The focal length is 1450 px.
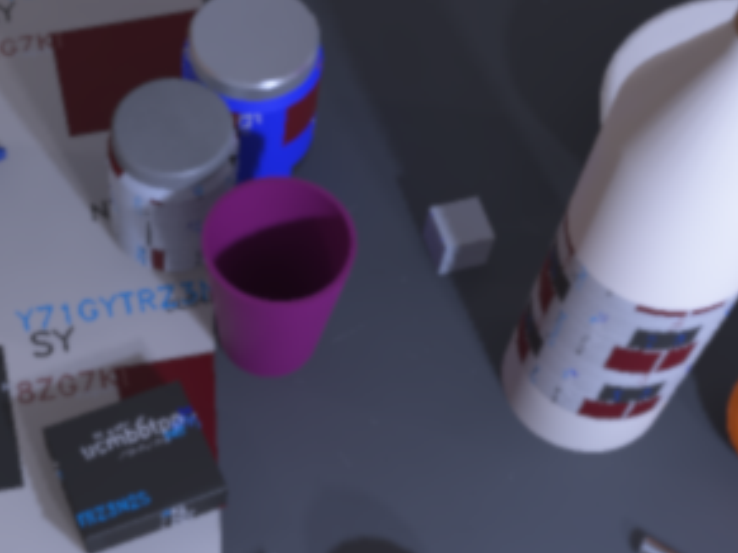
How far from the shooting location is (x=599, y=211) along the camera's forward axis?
0.674 metres

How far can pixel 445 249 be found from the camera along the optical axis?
2.809ft

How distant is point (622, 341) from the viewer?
725 millimetres

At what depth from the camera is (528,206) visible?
90.9 cm

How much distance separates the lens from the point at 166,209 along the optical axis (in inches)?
31.35
